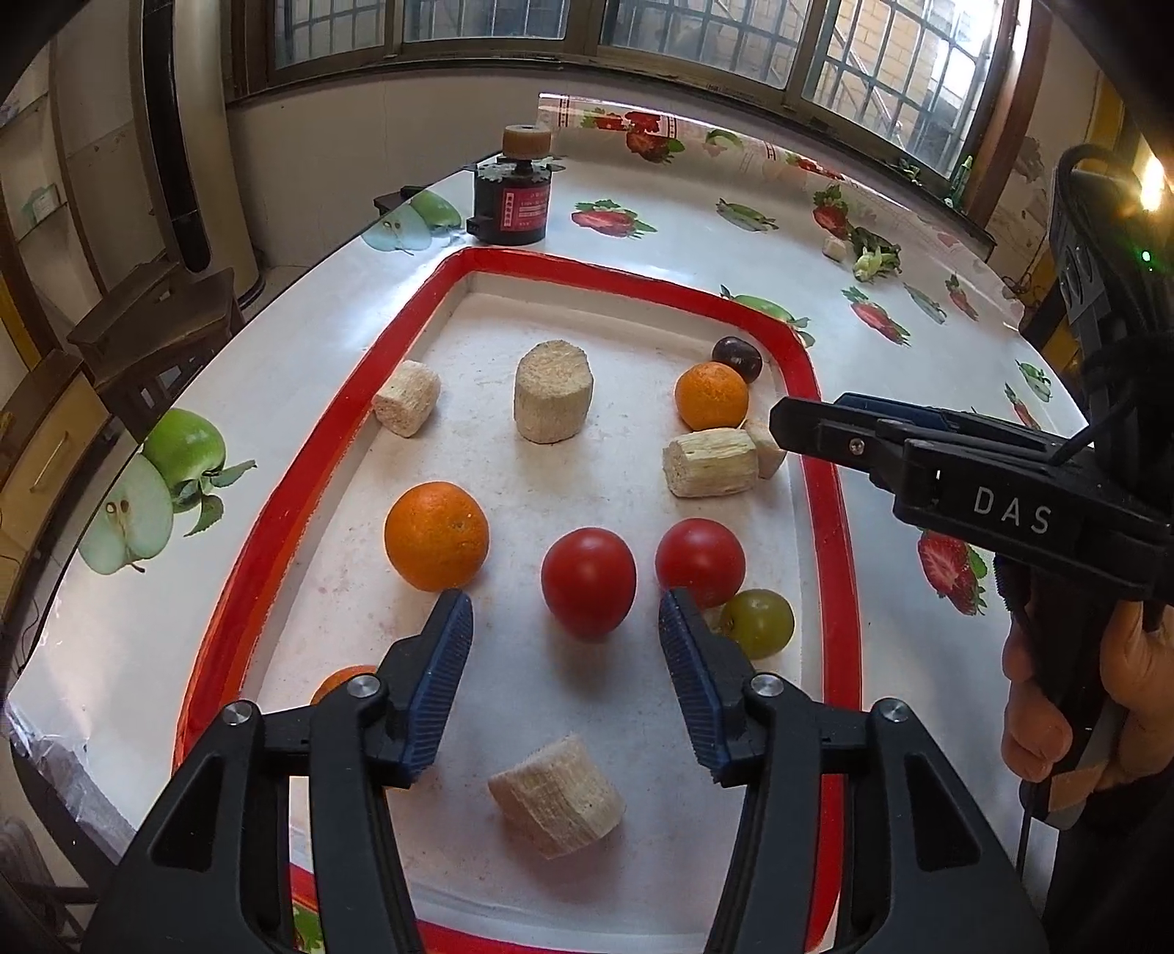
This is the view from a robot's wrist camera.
(1) What does the orange at 434,531 measure across?
[A] 5.5 cm
[B] 3.3 cm
[C] 9.1 cm
[D] 2.0 cm
Solution: B
(2) If I drew a straight line from the orange at 434,531 to the red-rimmed white tray at 263,650, how long would it be?
[A] 5.0 cm
[B] 7.8 cm
Solution: B
(3) what is distance of the red-rimmed white tray at 263,650 to the camera
[A] 12.3 cm
[B] 5.7 cm
Solution: A
(4) Judging by the image, how wide do you think the red tomato at 588,568 is?
[A] 3.0 cm
[B] 4.8 cm
Solution: A
